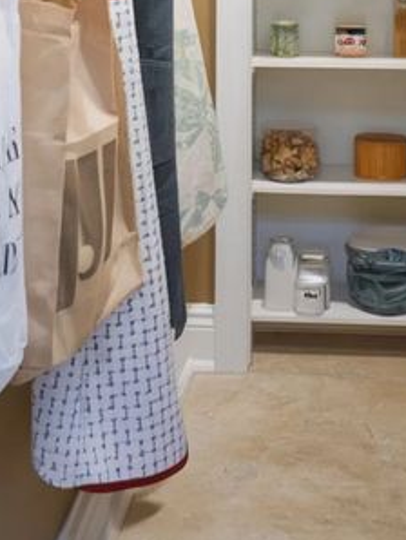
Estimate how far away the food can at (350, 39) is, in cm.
326.0
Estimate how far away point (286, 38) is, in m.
3.244
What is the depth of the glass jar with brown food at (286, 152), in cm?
330.1
